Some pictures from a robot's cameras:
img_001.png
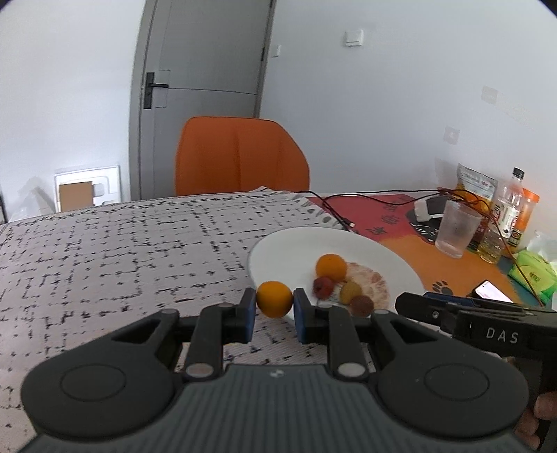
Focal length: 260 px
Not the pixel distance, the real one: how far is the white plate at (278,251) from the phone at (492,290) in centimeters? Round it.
37 cm

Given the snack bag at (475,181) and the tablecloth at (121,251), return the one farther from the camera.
the snack bag

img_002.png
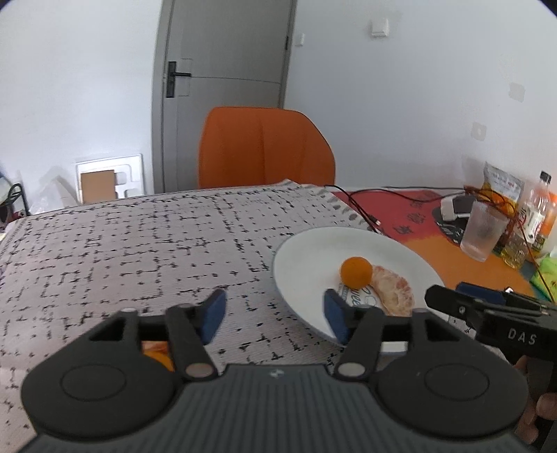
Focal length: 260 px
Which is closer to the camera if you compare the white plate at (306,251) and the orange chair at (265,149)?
the white plate

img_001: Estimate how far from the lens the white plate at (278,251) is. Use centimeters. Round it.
32 cm

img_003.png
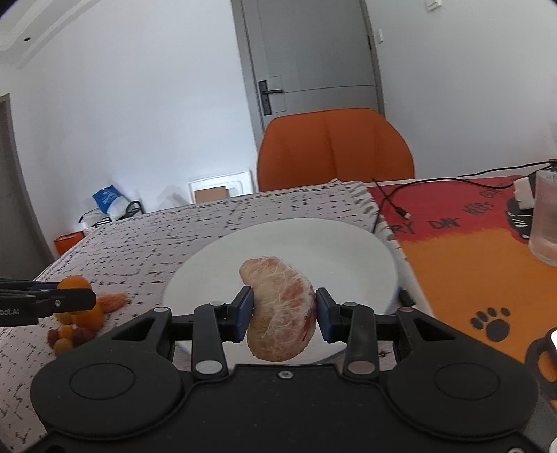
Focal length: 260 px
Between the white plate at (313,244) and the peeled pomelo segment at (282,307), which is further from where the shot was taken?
the white plate

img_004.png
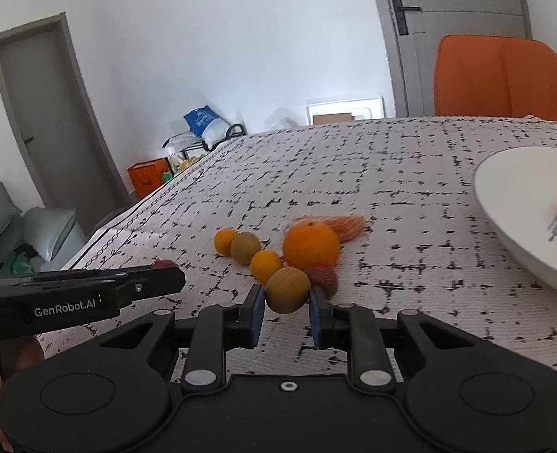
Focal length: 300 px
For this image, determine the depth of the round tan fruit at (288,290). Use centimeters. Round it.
13 cm

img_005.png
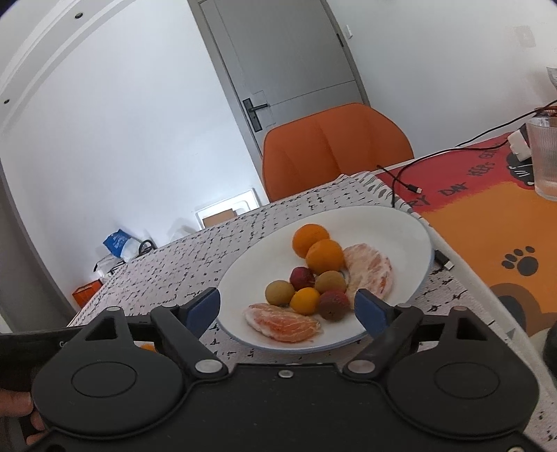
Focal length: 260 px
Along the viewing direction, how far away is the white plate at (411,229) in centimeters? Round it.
22 cm

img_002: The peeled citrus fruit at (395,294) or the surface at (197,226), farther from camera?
the surface at (197,226)

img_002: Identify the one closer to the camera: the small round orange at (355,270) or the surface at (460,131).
the small round orange at (355,270)

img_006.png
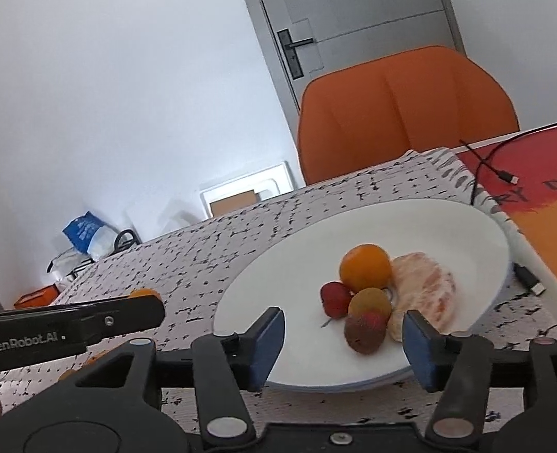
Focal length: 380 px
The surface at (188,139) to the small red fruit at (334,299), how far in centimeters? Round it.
170 cm

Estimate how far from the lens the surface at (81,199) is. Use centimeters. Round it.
202 cm

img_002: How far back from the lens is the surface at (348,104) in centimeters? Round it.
110 cm

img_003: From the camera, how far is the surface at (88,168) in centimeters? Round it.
169 cm

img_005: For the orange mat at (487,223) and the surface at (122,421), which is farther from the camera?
the orange mat at (487,223)

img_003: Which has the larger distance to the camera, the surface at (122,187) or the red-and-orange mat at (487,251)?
the surface at (122,187)

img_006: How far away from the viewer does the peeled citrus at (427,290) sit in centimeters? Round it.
22 cm

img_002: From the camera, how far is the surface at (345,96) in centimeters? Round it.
111 cm

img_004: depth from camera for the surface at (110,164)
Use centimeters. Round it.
237 cm

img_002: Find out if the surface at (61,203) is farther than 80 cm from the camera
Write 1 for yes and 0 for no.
1

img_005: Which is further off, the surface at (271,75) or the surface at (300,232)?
the surface at (271,75)

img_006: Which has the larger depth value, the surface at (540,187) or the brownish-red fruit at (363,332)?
the surface at (540,187)

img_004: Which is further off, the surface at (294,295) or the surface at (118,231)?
the surface at (118,231)

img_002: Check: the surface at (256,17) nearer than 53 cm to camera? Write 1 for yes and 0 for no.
0

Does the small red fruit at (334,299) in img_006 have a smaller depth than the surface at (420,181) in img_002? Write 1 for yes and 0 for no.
1

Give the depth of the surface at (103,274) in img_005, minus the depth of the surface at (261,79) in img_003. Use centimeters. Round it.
31 cm

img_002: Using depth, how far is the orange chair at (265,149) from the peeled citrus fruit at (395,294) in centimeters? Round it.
66 cm

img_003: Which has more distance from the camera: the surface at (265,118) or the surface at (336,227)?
the surface at (265,118)

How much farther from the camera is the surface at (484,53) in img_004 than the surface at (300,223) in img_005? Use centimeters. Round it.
20 cm

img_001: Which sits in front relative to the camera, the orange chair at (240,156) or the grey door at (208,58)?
the orange chair

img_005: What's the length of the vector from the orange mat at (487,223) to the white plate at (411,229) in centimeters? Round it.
12 cm

